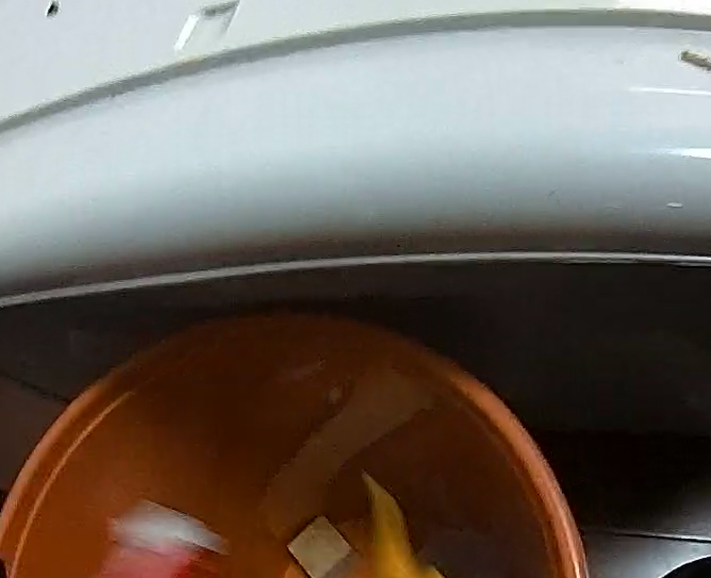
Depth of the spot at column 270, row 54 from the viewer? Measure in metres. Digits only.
0.188
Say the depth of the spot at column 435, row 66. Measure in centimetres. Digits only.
16.8
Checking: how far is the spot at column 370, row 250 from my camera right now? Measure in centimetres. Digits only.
15.0
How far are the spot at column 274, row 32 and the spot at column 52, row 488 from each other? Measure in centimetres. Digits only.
17.7
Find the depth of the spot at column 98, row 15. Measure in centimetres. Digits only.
23.9
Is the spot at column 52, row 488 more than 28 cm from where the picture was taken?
no
